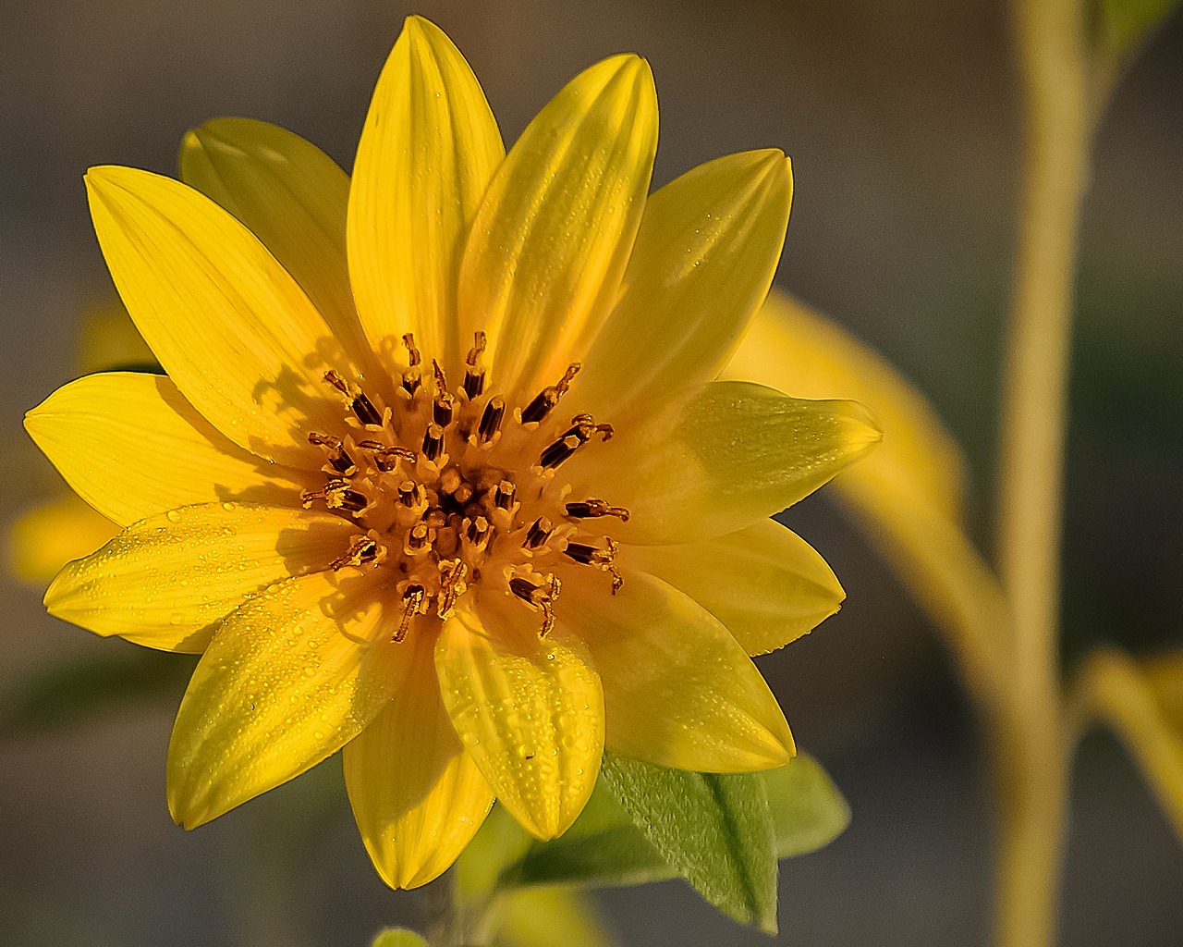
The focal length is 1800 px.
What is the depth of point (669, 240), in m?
0.110
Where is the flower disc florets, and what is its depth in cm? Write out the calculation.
Pixel: (461, 489)
Endpoints: (310, 432), (615, 553)
Size in pixels = √((615 − 310)² + (553 − 432)²) = 328 px
Real size ≈ 2.1 cm
Distance = focal length × real size / size in pixels = 1800 × 2.1 / 328 = 11.5 cm
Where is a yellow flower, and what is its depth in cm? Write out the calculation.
Pixel: (446, 456)
Endpoints: (405, 30), (553, 835)
Size in pixels = √((553 − 405)² + (835 − 30)²) = 818 px
Real size ≈ 4.9 cm
Distance = focal length × real size / size in pixels = 1800 × 4.9 / 818 = 10.8 cm
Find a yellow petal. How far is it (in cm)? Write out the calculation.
Pixel: (419, 192)
Endpoints: (396, 350), (433, 24)
Size in pixels = √((433 − 396)² + (350 − 24)²) = 328 px
Real size ≈ 2.0 cm
Distance = focal length × real size / size in pixels = 1800 × 2.0 / 328 = 11.0 cm
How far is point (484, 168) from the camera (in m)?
0.109
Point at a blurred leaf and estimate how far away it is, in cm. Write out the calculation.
Pixel: (890, 473)
Endpoints: (776, 295), (1000, 671)
Size in pixels = √((1000 − 776)² + (671 − 295)²) = 438 px
Real size ≈ 4.0 cm
Distance = focal length × real size / size in pixels = 1800 × 4.0 / 438 = 16.4 cm
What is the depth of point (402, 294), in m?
0.111
